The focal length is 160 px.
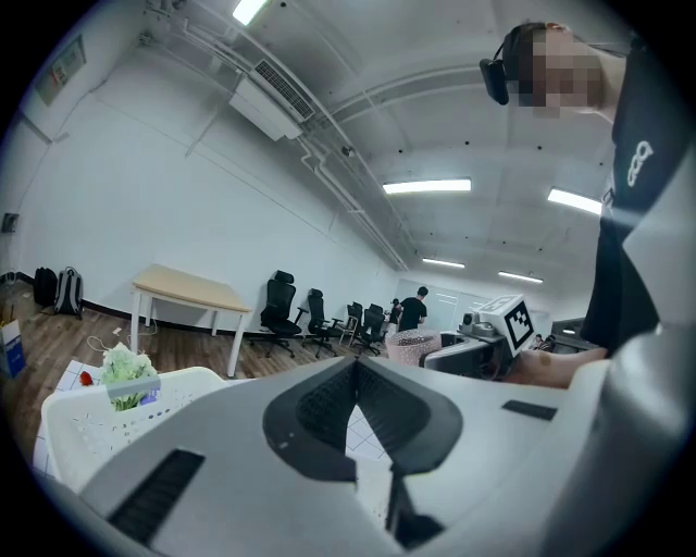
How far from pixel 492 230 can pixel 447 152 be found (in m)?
2.42

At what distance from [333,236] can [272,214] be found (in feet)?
4.48

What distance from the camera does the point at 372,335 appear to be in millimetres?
3481

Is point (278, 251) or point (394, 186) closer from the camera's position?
point (394, 186)

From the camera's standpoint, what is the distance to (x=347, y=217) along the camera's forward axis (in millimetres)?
3585

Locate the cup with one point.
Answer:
[412,347]

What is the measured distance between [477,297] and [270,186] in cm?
598.0

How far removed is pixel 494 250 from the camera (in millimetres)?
3745

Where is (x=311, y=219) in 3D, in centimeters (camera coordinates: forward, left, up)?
(286.3, 71.3, 108.7)

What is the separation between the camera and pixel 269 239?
2.33m

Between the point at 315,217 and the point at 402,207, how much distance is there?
2.25 m

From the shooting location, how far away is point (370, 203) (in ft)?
12.31

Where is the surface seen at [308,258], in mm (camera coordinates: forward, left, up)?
(2984, 785, 377)

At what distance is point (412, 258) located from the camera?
6.06 m

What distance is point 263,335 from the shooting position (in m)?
2.50

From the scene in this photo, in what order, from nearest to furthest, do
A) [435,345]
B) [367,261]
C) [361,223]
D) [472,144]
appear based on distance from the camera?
[435,345], [472,144], [361,223], [367,261]

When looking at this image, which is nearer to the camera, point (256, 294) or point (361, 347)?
point (256, 294)

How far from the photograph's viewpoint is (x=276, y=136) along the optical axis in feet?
5.64
